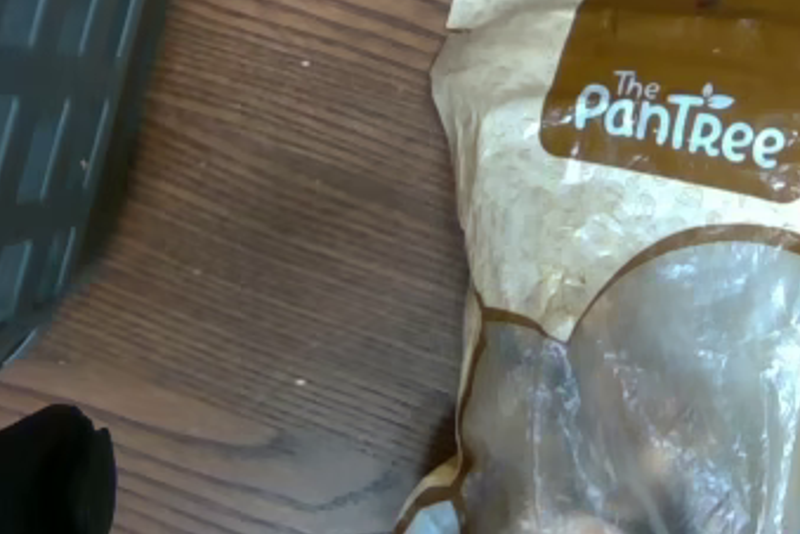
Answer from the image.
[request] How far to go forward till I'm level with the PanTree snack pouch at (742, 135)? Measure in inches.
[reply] about 4.2 in
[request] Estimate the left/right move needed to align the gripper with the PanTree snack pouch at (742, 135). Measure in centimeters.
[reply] right: 6.9 cm
